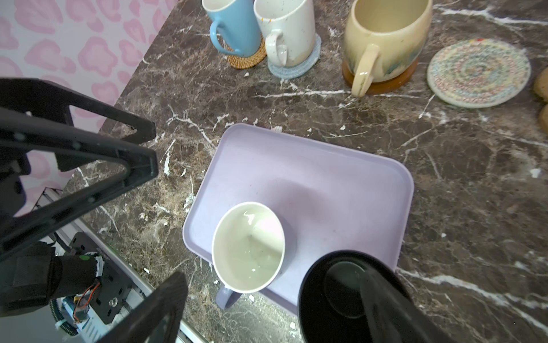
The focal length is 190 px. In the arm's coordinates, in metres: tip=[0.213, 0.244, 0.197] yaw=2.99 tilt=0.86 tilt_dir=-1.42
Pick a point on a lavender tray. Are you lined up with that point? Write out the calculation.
Lavender tray: at (337, 193)
Where the gripper would land if it went straight down: (314, 257)
Offset right in the image: about 0.038 m
Offset up in the image: about 0.080 m
Image right, in the arm's axes = (cos(yaw), sin(yaw)) = (cos(2.99), sin(2.99)) = (-0.989, 0.151)
Image up, in the arm's axes = (-sin(yaw), cos(yaw)) = (-0.151, -0.989)
Move = offset right * image right + offset up * image up = 0.038 * (-0.989, 0.151) + 0.080 * (-0.151, -0.989) = (-0.050, -0.073) m
Goal = tip + move = (0.213, 0.244) + (-0.050, -0.073) = (0.163, 0.171) m
Distance to move = sqrt((-0.050)^2 + (-0.073)^2) = 0.088 m
Lined up (within 0.02 m)? 0.088 >= 0.02, so no
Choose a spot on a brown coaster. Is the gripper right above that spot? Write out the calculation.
Brown coaster: at (383, 87)
Where the gripper would land if it went straight down: (314, 257)
Offset right in the image: about 0.122 m
Offset up in the image: about 0.226 m
Image right, in the arm's axes = (cos(yaw), sin(yaw)) = (cos(2.99), sin(2.99)) = (-0.989, 0.151)
Image up, in the arm's axes = (-sin(yaw), cos(yaw)) = (-0.151, -0.989)
Move = offset right * image right + offset up * image up = 0.122 * (-0.989, 0.151) + 0.226 * (-0.151, -0.989) = (-0.155, -0.205) m
Goal = tip + move = (0.213, 0.244) + (-0.155, -0.205) = (0.058, 0.039) m
Distance to move = sqrt((-0.155)^2 + (-0.205)^2) = 0.257 m
Lined up (within 0.02 m)? 0.257 >= 0.02, so no
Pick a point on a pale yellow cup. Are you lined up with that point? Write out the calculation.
Pale yellow cup: at (387, 25)
Where the gripper would land if it went straight down: (314, 257)
Offset right in the image: about 0.132 m
Offset up in the image: about 0.294 m
Image right, in the arm's axes = (cos(yaw), sin(yaw)) = (cos(2.99), sin(2.99)) = (-0.989, 0.151)
Image up, in the arm's axes = (-sin(yaw), cos(yaw)) = (-0.151, -0.989)
Move = offset right * image right + offset up * image up = 0.132 * (-0.989, 0.151) + 0.294 * (-0.151, -0.989) = (-0.175, -0.271) m
Goal = tip + move = (0.213, 0.244) + (-0.175, -0.271) = (0.038, -0.027) m
Distance to move = sqrt((-0.175)^2 + (-0.271)^2) = 0.323 m
Lined up (within 0.02 m)? 0.323 >= 0.02, so no
